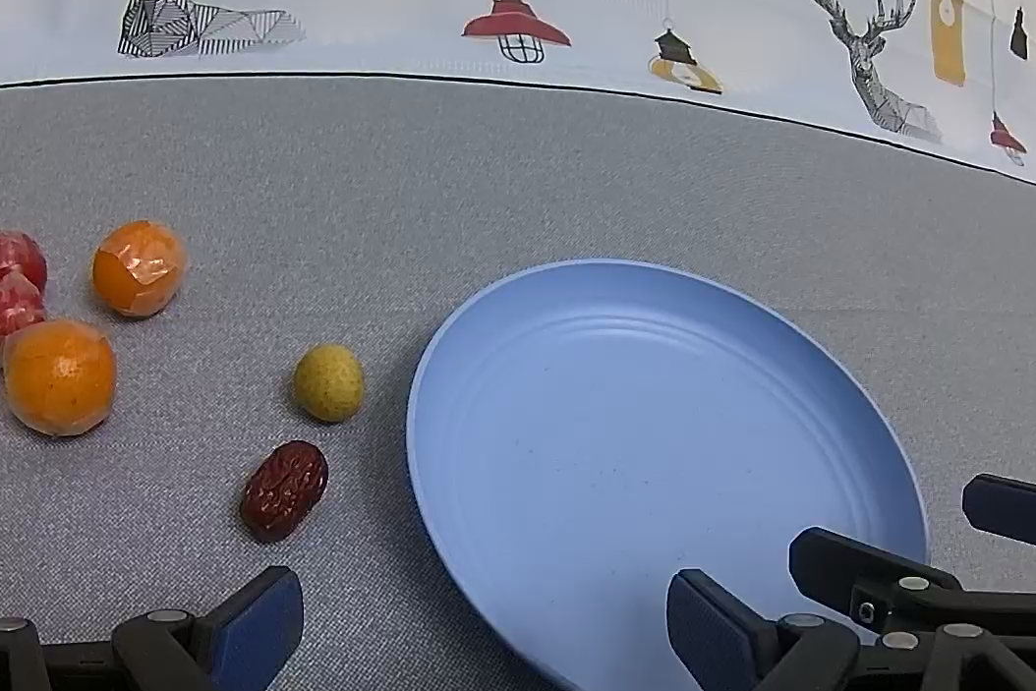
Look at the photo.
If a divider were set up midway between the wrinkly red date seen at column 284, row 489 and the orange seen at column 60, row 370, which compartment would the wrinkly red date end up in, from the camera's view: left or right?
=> right
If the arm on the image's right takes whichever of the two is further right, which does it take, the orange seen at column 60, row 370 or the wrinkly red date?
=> the wrinkly red date
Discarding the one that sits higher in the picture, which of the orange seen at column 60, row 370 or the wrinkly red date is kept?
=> the wrinkly red date
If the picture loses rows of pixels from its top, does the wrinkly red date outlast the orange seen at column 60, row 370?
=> yes
